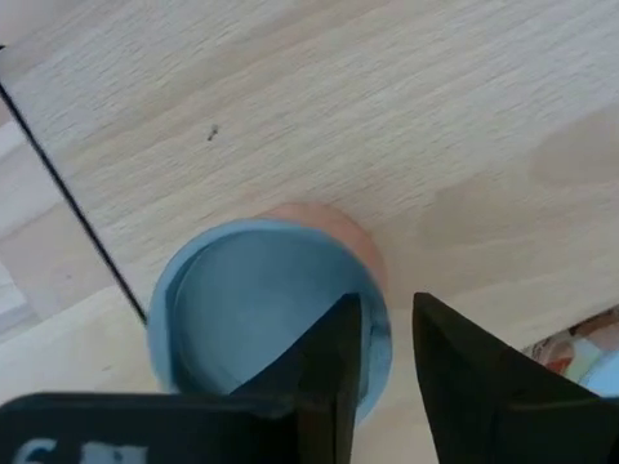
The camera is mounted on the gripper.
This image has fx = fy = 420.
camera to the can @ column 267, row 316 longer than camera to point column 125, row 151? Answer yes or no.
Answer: No
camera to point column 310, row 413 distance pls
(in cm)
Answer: About 4.0 centimeters
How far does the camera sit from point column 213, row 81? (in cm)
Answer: About 16.1 centimeters
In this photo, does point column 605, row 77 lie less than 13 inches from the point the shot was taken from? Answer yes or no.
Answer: Yes
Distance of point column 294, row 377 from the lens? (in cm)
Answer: About 6.3 centimeters
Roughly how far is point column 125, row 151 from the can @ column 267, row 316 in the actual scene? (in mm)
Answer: About 96 millimeters
